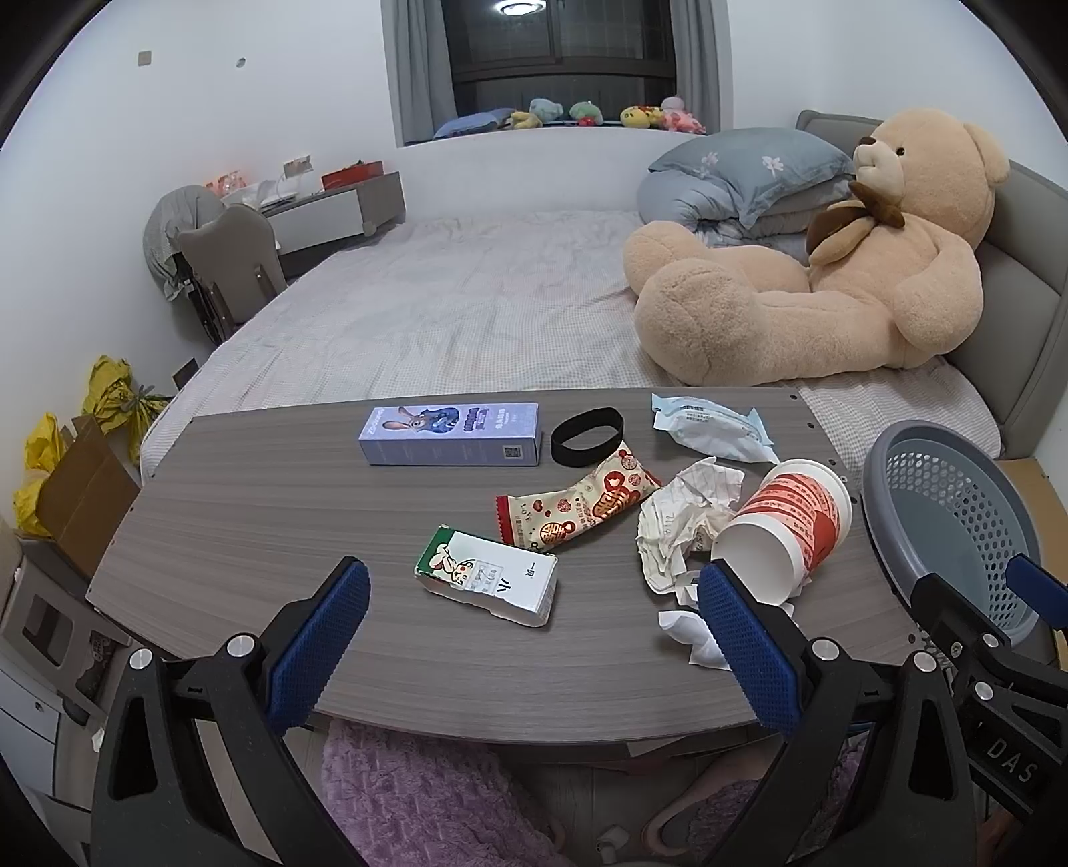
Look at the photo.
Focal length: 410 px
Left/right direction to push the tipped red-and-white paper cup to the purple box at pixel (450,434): left.
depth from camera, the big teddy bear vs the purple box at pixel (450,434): farther
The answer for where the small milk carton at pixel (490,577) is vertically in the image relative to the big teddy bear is down.
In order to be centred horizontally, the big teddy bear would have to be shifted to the left.
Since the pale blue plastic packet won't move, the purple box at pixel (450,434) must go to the right in the image to meet it.
